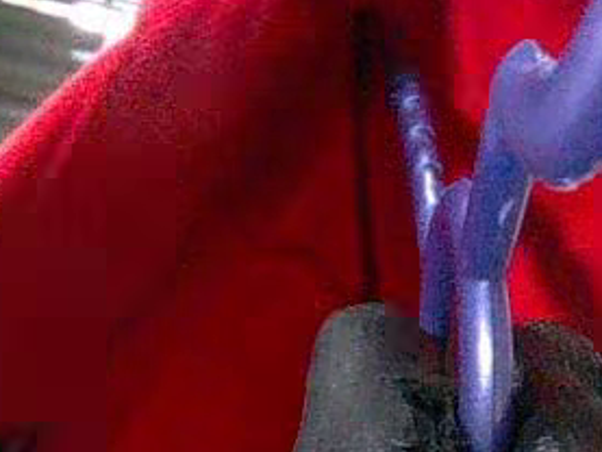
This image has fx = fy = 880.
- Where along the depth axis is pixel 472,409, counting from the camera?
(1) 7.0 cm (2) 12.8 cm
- 1
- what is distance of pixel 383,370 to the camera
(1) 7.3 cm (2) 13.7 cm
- 1
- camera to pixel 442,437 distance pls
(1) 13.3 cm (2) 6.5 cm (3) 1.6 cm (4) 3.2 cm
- 2
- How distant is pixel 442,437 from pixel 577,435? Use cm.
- 1.1 cm
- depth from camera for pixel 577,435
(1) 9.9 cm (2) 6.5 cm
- 2
